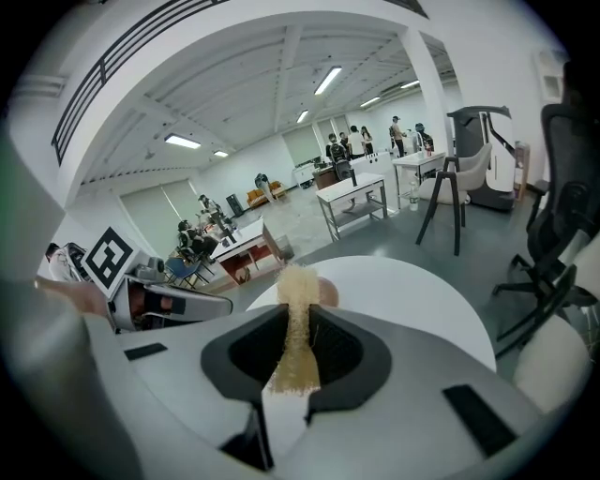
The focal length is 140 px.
Input: nearer the camera? the bowl at <327, 292> or the spot at <362, 236>
Output: bowl at <327, 292>
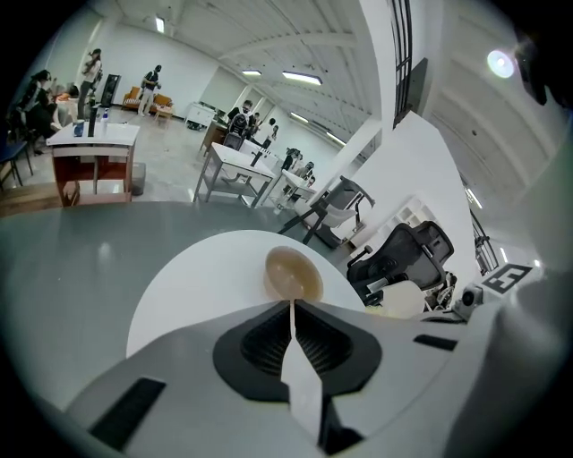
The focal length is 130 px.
Input: nearer the camera? the spot at <349, 323> or the bowl at <293, 275>
Output: spot at <349, 323>
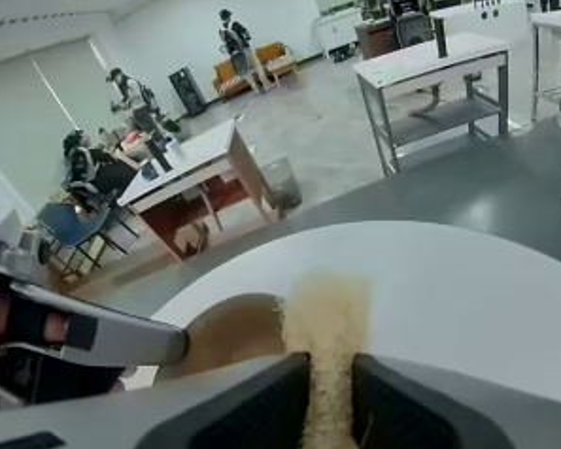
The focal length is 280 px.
Input: nearer the camera? the pale yellow sponge at <327, 329> or the spot at <554, 65>
Output: pale yellow sponge at <327, 329>
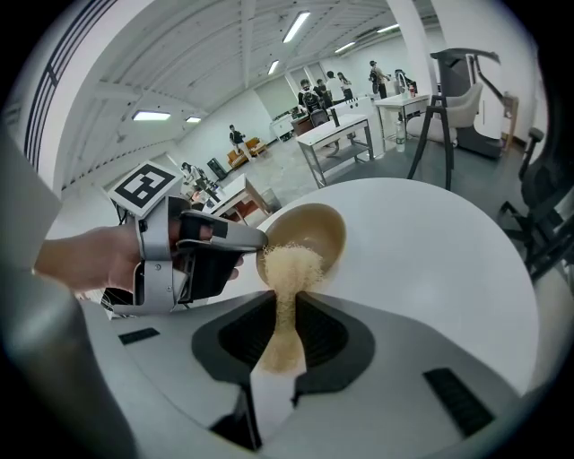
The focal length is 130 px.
Input: nearer the camera? the bowl at <315, 235> or the spot at <272, 177>
Output: bowl at <315, 235>
